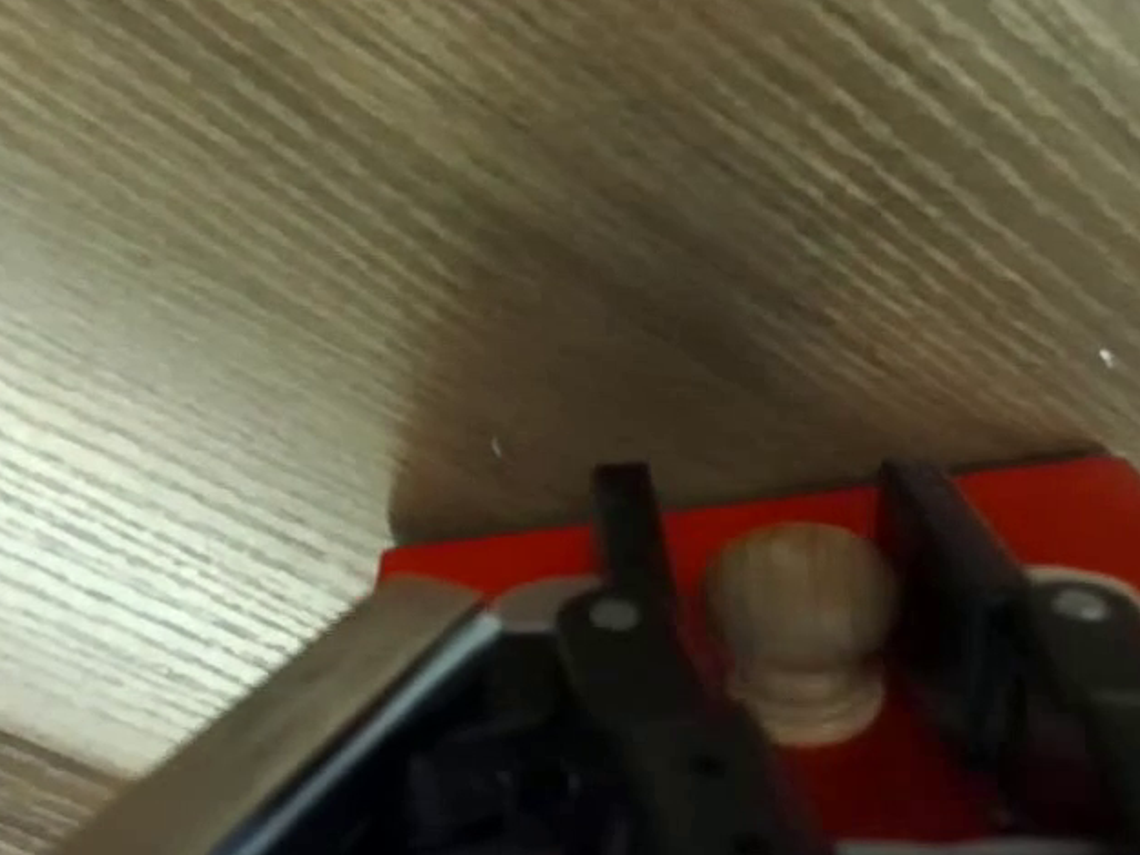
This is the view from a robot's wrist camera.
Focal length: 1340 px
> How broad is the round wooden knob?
20 millimetres
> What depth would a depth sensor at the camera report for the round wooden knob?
161 millimetres
